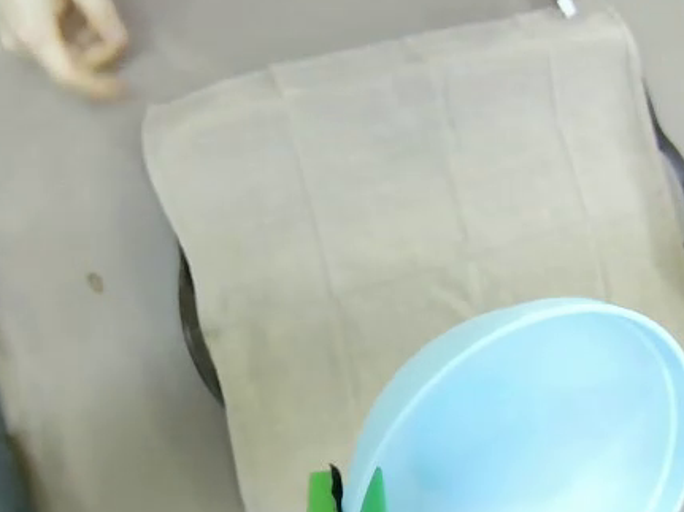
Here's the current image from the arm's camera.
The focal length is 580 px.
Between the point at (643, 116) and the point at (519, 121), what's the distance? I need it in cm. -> 11.8
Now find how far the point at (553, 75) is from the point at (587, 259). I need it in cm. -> 14.9
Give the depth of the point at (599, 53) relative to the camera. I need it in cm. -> 43.2
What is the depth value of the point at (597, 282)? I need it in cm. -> 41.8
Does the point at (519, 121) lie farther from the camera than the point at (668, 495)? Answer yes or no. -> yes
